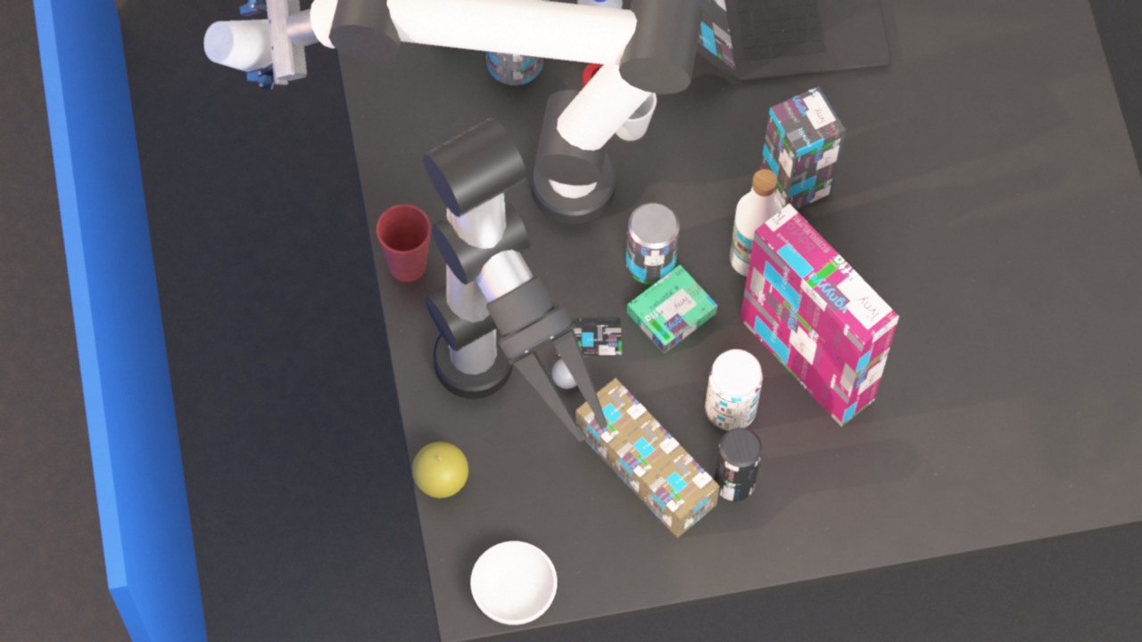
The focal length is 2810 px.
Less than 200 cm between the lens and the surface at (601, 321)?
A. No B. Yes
A.
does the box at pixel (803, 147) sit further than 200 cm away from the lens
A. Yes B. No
A.
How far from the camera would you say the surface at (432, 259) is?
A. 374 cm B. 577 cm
A.
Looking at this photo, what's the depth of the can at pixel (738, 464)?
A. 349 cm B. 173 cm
A.
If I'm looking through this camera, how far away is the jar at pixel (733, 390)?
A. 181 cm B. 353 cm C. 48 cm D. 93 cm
B.
